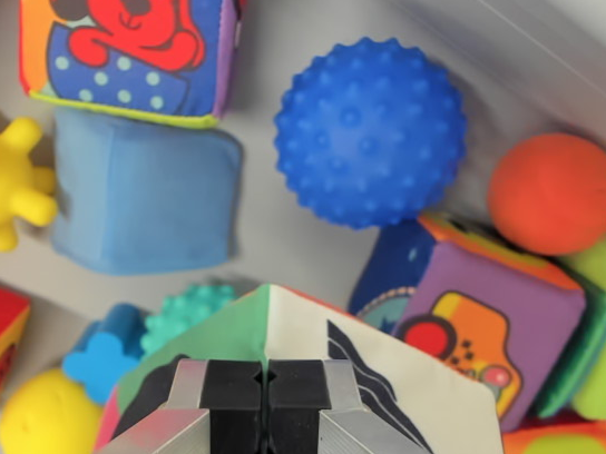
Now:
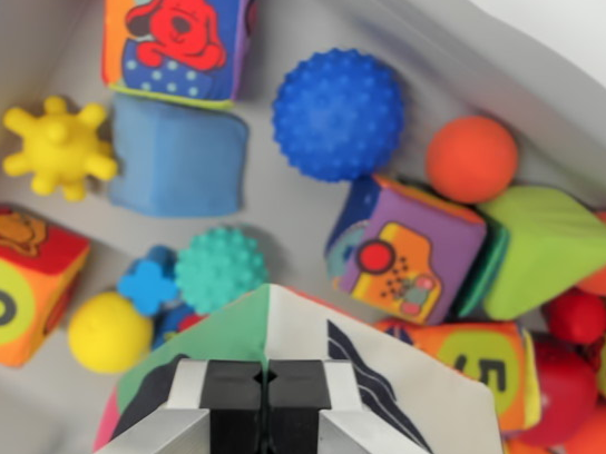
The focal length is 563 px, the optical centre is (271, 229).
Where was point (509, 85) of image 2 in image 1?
out of view
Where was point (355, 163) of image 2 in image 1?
[398, 203]
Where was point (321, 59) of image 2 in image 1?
[346, 54]
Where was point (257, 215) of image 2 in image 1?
[257, 267]
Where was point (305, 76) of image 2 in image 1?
[323, 78]
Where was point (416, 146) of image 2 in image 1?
[471, 172]
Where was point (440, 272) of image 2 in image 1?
[517, 360]
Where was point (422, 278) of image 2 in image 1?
[494, 370]
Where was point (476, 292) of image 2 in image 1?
[567, 385]
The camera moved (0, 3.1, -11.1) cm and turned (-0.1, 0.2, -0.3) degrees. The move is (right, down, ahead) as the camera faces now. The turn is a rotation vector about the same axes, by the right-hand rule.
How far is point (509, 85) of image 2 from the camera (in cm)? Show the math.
Same point in image 1: out of view, so can't triangulate
Depth by eye ≈ 32.0 cm
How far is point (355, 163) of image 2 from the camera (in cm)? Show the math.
Same point in image 1: (398, 203)
Lens distortion: small
Corrected for the turn = (398, 203) rotated by (0.1, -0.2, 0.3) degrees = (396, 203)
Disparity in x = 396 - 355 = 41 px
Pixels from centre = 396 - 271 = 125 px
Depth = (focal length * move right - pixels from centre * move ahead) / disparity = (563 * 0 - 125 * (-11.1)) / 41 = (0 - (-1387.5)) / 41 = 1387.5 / 41 = 33.8 cm
